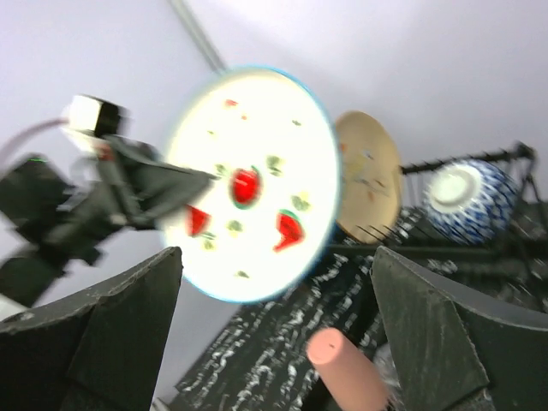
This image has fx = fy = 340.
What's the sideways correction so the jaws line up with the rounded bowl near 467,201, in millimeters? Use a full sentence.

Measured sideways from the fingers, the position of the rounded bowl near 467,201 is 232 millimetres to the right.

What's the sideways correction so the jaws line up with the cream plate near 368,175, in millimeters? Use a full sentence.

Measured sideways from the fingers, the position of the cream plate near 368,175 is 151 millimetres to the right.

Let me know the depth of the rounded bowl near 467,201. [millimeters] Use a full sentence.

The camera sees the rounded bowl near 467,201 at a depth of 402 millimetres.

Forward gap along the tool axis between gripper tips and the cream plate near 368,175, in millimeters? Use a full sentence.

Moving straight along its axis, the tool tip reaches the level of the cream plate near 368,175 after 311 millimetres.

